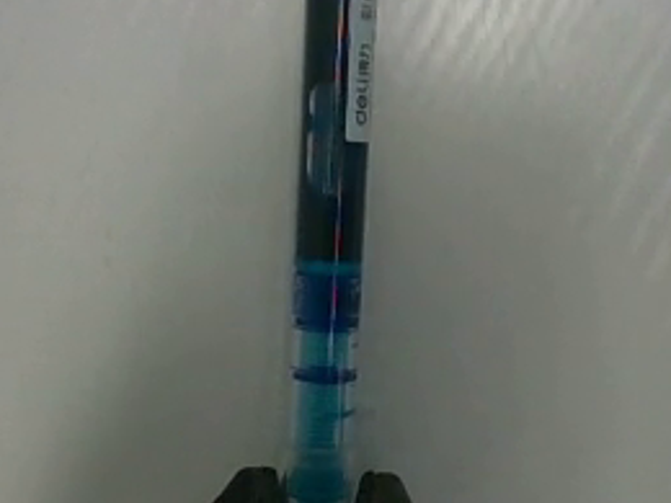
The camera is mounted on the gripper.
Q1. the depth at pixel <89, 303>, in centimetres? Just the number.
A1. 15.0

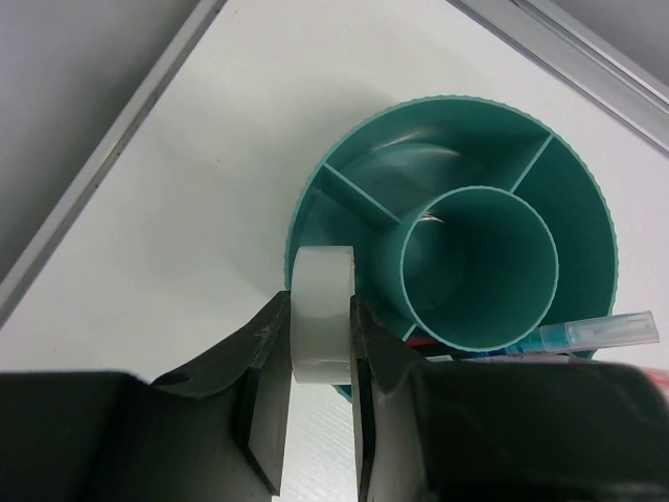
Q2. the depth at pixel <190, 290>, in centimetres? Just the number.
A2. 26.7

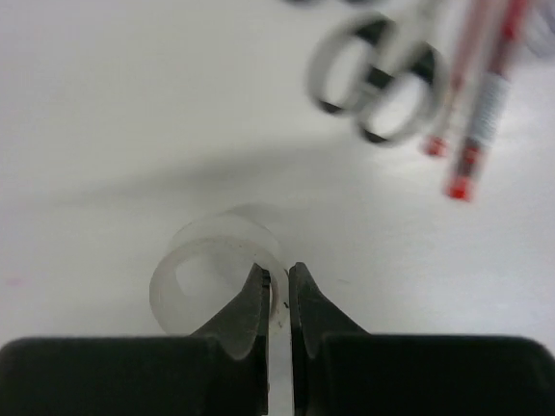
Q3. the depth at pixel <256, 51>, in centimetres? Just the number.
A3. 19.2

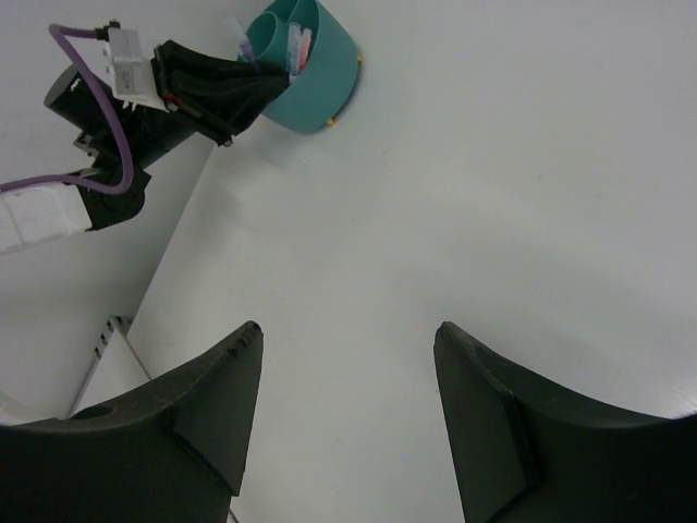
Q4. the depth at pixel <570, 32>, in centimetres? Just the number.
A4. 39.8

